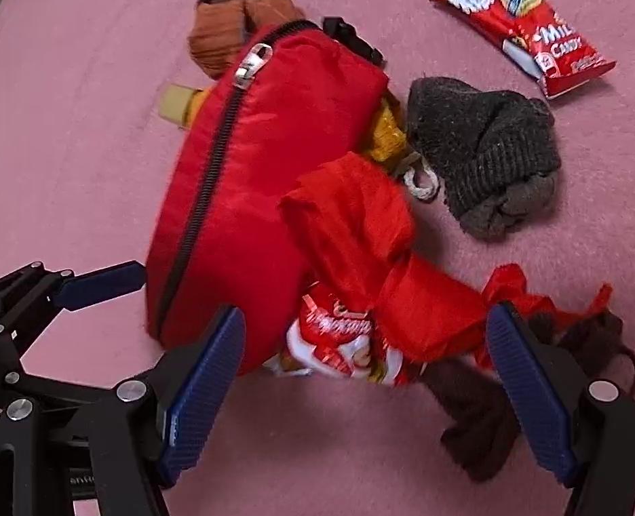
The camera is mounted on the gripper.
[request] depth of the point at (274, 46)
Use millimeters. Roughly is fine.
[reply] ~172 millimeters
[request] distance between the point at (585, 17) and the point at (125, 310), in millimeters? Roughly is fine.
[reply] ~385 millimeters
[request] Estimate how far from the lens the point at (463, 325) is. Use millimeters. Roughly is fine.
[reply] ~150 millimeters
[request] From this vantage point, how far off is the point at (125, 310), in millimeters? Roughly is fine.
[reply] ~324 millimeters
